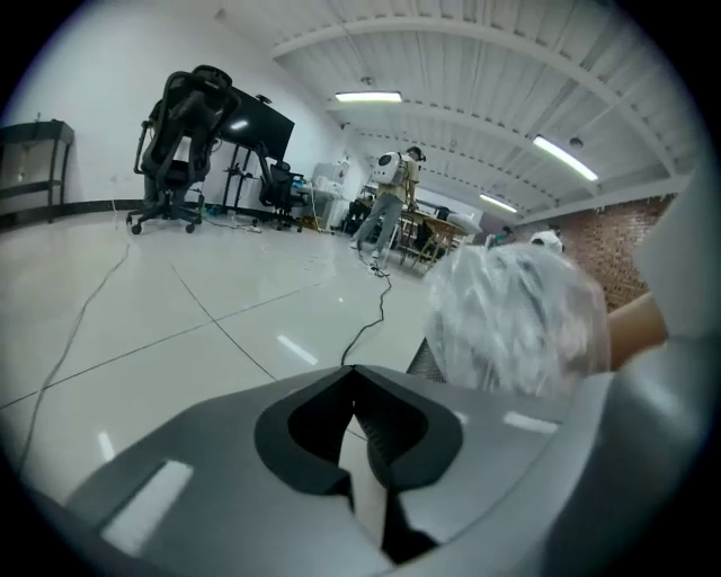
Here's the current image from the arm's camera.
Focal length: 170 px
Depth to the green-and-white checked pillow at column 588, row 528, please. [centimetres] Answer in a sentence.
I don't see a green-and-white checked pillow.
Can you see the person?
Yes.
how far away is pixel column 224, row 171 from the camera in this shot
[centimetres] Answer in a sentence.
Pixel column 224, row 171 sits 169 cm from the camera.
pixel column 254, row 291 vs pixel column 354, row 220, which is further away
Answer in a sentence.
Of pixel column 254, row 291 and pixel column 354, row 220, the more remote from the camera is pixel column 354, row 220.
